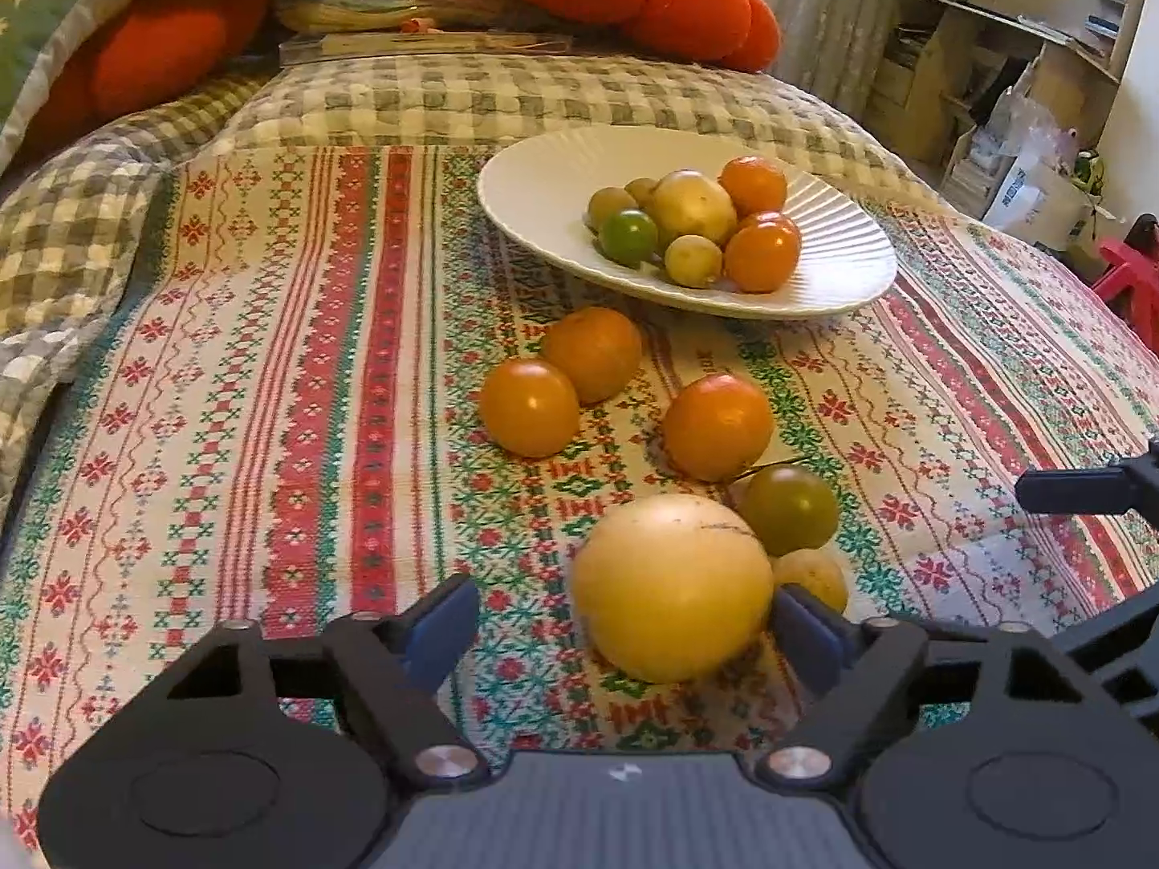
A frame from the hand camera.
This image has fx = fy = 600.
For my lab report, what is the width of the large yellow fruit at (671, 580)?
about 0.050 m
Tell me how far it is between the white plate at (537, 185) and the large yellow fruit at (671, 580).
about 0.240 m
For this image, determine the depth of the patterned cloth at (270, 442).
about 0.196 m
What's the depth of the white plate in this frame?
about 0.295 m
